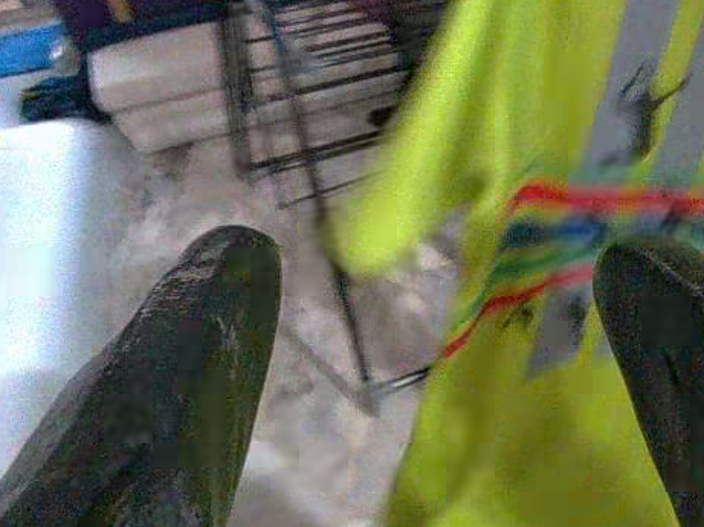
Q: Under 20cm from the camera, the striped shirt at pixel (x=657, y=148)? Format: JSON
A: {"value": false}
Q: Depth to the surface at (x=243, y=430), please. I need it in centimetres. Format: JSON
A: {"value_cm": 8.4}
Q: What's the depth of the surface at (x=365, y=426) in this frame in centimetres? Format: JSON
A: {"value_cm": 100.7}
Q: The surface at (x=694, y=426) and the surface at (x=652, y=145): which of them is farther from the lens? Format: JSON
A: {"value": "surface at (x=652, y=145)"}
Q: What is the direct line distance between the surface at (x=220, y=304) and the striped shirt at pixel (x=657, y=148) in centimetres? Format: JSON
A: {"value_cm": 28.2}
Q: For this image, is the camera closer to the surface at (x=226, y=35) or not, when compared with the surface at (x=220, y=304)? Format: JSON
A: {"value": false}
